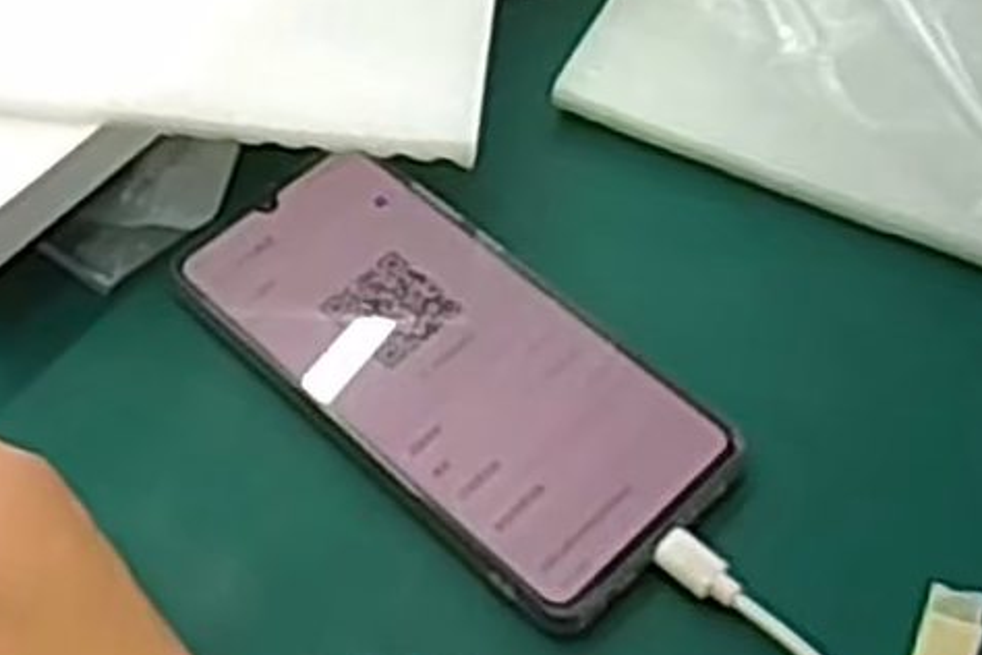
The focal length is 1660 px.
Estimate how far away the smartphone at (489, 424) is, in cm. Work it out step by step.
Edges: (247, 211), (641, 576)
Real span parallel to the image plane ~ 14.1 cm
Span in the image = sqrt((641 - 247)**2 + (576 - 211)**2) = 537 px
Depth = focal length * real span / span in the image = 1660 * 14.1 / 537 = 43.6 cm
